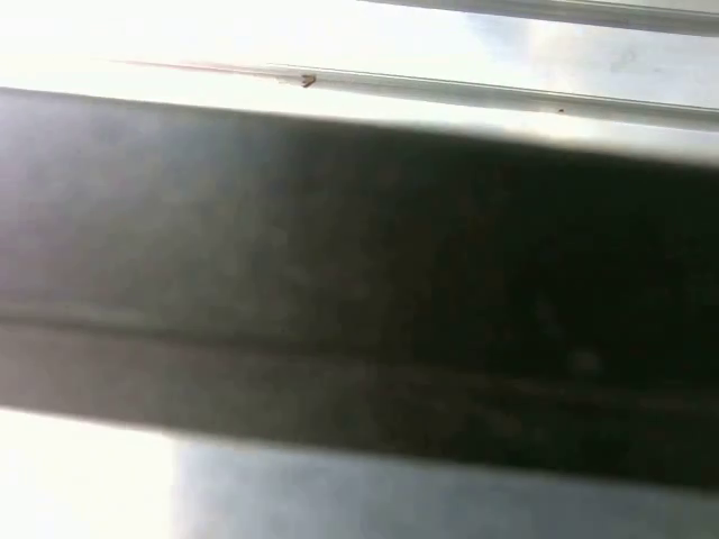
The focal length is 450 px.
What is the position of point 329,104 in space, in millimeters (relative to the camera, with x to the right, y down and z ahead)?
(-12, -74, 192)

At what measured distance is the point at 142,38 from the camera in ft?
0.630

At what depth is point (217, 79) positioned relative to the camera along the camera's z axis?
0.193m

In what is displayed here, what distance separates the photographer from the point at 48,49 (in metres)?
0.192

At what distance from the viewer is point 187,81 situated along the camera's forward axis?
0.193 m

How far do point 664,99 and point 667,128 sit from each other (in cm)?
1.3

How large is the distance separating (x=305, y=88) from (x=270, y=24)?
3.2cm

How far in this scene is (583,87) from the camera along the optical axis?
0.624 feet

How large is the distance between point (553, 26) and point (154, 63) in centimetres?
17.4

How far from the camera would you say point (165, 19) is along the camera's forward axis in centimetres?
19.2

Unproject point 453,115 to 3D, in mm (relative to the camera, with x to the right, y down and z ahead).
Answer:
(41, -70, 191)

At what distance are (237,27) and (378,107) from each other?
0.231ft

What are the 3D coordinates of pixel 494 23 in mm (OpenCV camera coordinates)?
(60, -110, 191)

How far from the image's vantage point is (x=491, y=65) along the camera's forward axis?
0.192 metres

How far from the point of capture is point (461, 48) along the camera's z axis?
7.55 inches

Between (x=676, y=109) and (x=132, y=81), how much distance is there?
0.779 feet

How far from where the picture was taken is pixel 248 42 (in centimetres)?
19.2

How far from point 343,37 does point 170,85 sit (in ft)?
0.257
